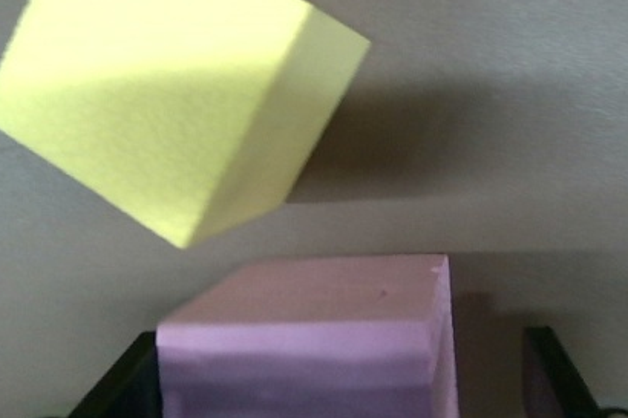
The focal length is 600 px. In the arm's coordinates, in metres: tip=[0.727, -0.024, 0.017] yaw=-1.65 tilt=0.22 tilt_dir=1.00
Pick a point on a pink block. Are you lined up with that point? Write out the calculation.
Pink block: at (308, 371)
Where the gripper would land: (349, 337)
Error right in the picture ~ 0.001 m
Error up in the picture ~ 0.008 m (measured parallel to the ground, though from here the point appears below the landing spot)
Picture right, in the arm's axes = (cos(yaw), sin(yaw)) = (cos(-1.65), sin(-1.65)) = (-0.079, -0.997)
Picture up, in the arm's axes = (-sin(yaw), cos(yaw)) = (0.997, -0.079)
Move = error right * picture right + error up * picture up = 0.001 * (-0.079, -0.997) + 0.008 * (0.997, -0.079) = (0.008, -0.002) m
Goal = tip + move = (0.727, -0.024) + (0.008, -0.002) = (0.735, -0.026) m
Distance to move = sqrt(0.008**2 + (-0.002)**2) = 0.008 m
Lined up (within 0.02 m)? 0.008 < 0.02, so yes
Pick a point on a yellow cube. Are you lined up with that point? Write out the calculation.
Yellow cube: at (178, 81)
Where the gripper would land: (349, 337)
Error right in the picture ~ -0.028 m
Error up in the picture ~ 0.070 m
Picture right, in the arm's axes = (cos(yaw), sin(yaw)) = (cos(-1.65), sin(-1.65)) = (-0.079, -0.997)
Picture up, in the arm's axes = (-sin(yaw), cos(yaw)) = (0.997, -0.079)
Move = error right * picture right + error up * picture up = -0.028 * (-0.079, -0.997) + 0.070 * (0.997, -0.079) = (0.072, 0.022) m
Goal = tip + move = (0.727, -0.024) + (0.072, 0.022) = (0.799, -0.002) m
Distance to move = sqrt(0.072**2 + 0.022**2) = 0.075 m
Lined up (within 0.02 m)? 0.075 >= 0.02, so no
